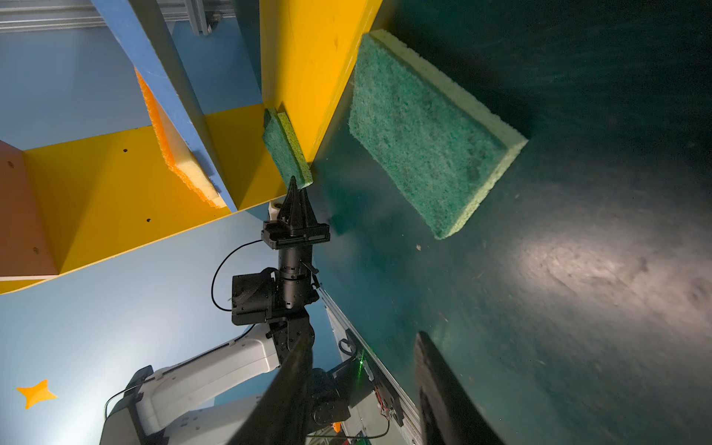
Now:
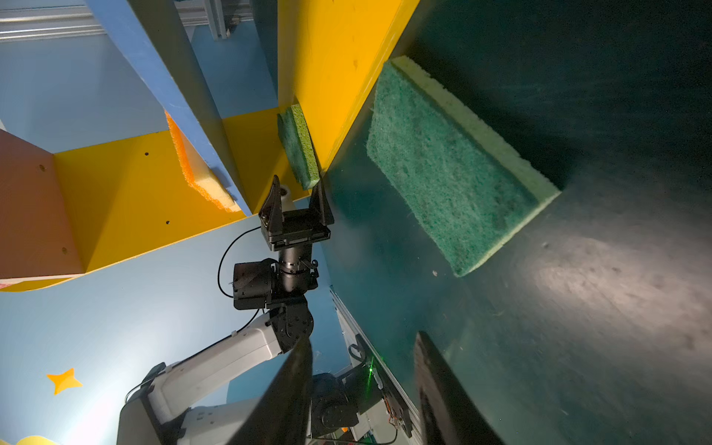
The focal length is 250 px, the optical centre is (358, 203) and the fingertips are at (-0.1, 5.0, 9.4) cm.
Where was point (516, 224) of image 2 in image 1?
[488, 173]
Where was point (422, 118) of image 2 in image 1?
[399, 84]
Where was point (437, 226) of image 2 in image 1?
[417, 192]
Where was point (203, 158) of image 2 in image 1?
[184, 139]
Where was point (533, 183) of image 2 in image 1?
[502, 133]
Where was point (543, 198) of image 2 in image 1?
[511, 145]
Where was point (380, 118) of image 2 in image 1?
[360, 92]
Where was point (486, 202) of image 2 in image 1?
[460, 156]
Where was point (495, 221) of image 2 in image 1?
[469, 173]
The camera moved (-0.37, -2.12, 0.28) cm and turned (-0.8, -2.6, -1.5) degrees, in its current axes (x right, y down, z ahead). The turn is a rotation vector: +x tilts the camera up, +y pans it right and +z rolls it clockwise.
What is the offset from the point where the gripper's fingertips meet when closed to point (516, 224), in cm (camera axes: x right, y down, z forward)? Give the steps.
In image 1: (488, 173)
Lens distortion: small
With the camera's turn undone = (488, 173) rotated by (0.8, 2.6, 1.5) degrees = (504, 172)
Disparity in y = 172 − 224 = -52 px
Pixels from centre = 172 − 203 = -31 px
Depth = (focal length × move down − pixels from centre × move ahead) / disparity = (250 × (-2.12) − (-31) × 0.28) / (-52) = (-530 − (-8.68)) / (-52) = -521.32 / (-52) = 10.0 cm
Right of the camera = (x − centre x) × depth / focal length = (516 − 358) × 10.0 / 250 = 6.3 cm
Down from the camera = (y − centre y) × depth / focal length = (224 − 203) × 10.0 / 250 = 0.8 cm
From the fingertips = (right, down, depth) − fingertips = (6.3, 0.8, 10.0) − (-0.1, 5.0, 9.4) = (6.4, -4.2, 0.6) cm
Between the fingers? no
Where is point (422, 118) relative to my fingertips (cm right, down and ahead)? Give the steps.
In image 1: (399, 84)
Lens distortion: small
With the camera's turn undone = (399, 84) rotated by (0.8, 2.6, 1.5) degrees = (414, 80)
Disparity in y = 80 − 118 = -38 px
Pixels from centre = 80 − 203 = -123 px
Depth = (focal length × move down − pixels from centre × move ahead) / disparity = (250 × (-2.12) − (-123) × 0.28) / (-38) = (-530 − (-34.44)) / (-38) = -495.56 / (-38) = 13.0 cm
Right of the camera ≈ 3.3 cm
Down from the camera ≈ -4.1 cm
From the fingertips = (right, down, depth) − fingertips = (3.3, -4.1, 13.0) − (-0.1, 5.0, 9.4) = (3.4, -9.1, 3.6) cm
Between the fingers? no
